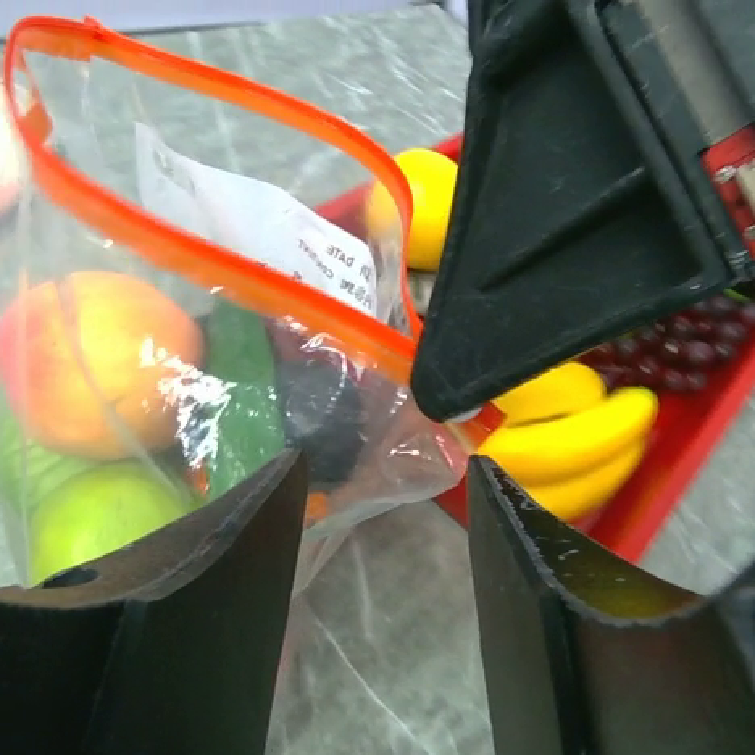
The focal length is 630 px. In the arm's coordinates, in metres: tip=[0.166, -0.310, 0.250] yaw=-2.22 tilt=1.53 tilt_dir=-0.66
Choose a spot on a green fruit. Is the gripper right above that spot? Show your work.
Green fruit: at (113, 504)
Going straight down, the gripper lands at: (364, 514)
Error right in the picture ≈ -0.079 m
Error up in the picture ≈ 0.025 m
Picture right, in the arm's axes = (cos(yaw), sin(yaw)) = (cos(-2.22), sin(-2.22)) = (-0.605, -0.797)
Picture up, in the arm's axes = (-sin(yaw), cos(yaw)) = (0.797, -0.605)
Move = error right * picture right + error up * picture up = -0.079 * (-0.605, -0.797) + 0.025 * (0.797, -0.605) = (0.068, 0.048) m
Goal = tip + move = (0.166, -0.310) + (0.068, 0.048) = (0.234, -0.262) m
Distance to move = sqrt(0.068^2 + 0.048^2) = 0.083 m
Lined up (within 0.02 m)? 0.083 >= 0.02, so no
